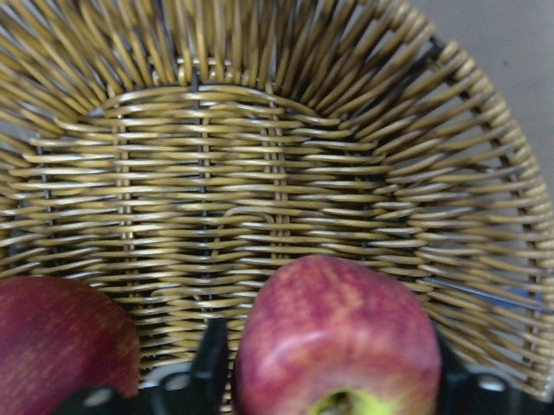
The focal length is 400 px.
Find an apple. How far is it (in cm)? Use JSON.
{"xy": [339, 339], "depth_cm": 11.4}
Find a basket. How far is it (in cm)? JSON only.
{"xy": [193, 146], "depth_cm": 16.7}
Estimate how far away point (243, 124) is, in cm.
16.7
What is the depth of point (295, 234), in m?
0.175
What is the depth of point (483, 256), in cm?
16.5
